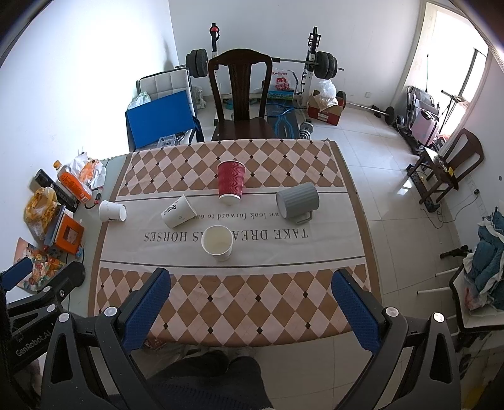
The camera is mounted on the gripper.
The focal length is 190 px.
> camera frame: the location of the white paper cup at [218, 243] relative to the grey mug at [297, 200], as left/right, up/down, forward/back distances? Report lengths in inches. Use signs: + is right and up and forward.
-8.2, -4.4, -0.4
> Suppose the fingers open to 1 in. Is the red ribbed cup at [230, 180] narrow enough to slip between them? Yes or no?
No
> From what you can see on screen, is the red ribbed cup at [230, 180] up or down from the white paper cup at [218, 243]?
up
